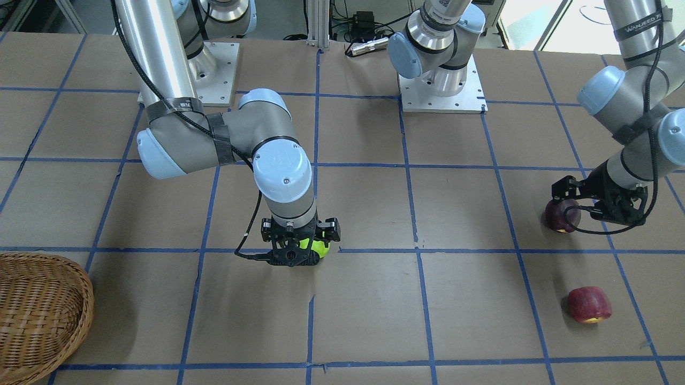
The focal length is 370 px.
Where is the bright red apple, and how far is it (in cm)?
(589, 305), 75.5 cm
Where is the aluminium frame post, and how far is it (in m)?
(318, 11), 1.086 m
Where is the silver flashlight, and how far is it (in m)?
(369, 46), 1.172 m
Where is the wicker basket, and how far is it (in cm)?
(47, 303), 75.2 cm
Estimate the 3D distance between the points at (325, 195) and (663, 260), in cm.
81.7
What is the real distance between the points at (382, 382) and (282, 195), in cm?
45.1
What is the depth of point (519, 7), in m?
2.635
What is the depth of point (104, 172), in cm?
93.6
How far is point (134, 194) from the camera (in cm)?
90.5
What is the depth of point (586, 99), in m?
0.623
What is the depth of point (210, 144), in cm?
53.5
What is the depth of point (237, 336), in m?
0.755
